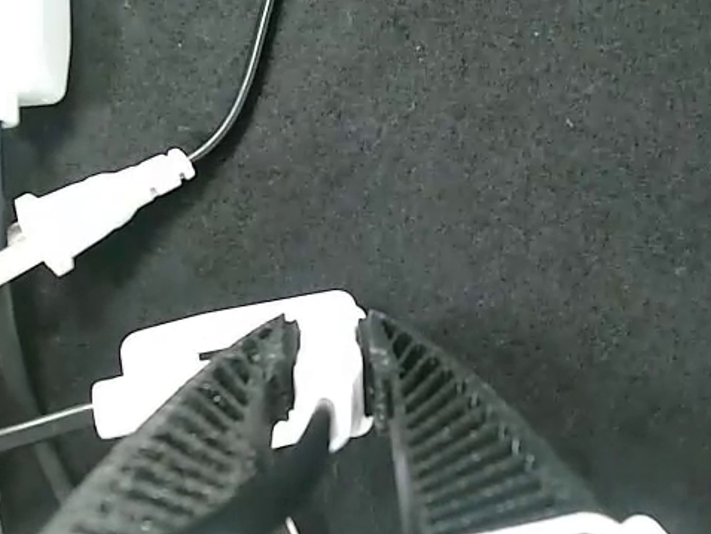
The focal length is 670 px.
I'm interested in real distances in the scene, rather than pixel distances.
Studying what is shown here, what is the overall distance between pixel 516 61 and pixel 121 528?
13.7 centimetres

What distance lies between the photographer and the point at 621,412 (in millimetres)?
155

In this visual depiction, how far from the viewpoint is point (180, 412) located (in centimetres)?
10.3

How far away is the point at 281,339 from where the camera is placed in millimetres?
123

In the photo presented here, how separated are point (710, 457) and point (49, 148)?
0.173 meters

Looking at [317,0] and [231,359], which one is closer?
[231,359]

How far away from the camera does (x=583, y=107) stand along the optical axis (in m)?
0.166

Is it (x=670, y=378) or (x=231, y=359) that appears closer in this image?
(x=231, y=359)

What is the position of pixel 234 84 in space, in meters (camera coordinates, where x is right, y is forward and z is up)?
(-0.031, 0.170, 0.046)

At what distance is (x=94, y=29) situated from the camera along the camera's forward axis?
6.84 inches

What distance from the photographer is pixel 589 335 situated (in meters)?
0.158

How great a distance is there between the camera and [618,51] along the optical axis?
16.8cm

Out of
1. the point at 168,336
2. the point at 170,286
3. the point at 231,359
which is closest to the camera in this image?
the point at 231,359

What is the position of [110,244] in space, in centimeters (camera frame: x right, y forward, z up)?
(-5.9, 16.6, 0.5)

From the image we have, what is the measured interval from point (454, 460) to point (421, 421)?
0.033 feet

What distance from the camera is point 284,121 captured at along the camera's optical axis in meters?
0.168

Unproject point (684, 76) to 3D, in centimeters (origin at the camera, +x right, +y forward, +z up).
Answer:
(8.2, 16.6, 4.8)

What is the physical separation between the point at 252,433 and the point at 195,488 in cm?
1.3

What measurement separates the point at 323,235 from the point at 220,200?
0.027 m

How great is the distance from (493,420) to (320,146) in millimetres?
90

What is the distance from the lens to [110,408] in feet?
0.449

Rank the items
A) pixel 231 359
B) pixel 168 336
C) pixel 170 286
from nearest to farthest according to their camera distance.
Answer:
pixel 231 359
pixel 168 336
pixel 170 286

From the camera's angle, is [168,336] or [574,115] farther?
[574,115]
